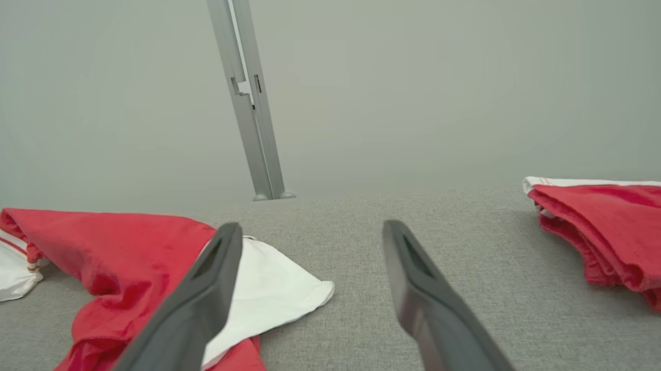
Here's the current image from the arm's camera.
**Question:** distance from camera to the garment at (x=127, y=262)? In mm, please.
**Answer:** 271 mm.

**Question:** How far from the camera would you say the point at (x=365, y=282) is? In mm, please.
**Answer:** 296 mm.

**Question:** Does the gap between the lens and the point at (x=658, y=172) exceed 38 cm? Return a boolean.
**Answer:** True

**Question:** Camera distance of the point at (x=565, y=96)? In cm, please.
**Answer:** 68 cm.

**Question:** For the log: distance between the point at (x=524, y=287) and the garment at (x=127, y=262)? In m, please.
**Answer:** 0.31 m.

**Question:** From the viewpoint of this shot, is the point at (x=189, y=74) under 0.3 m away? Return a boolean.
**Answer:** False

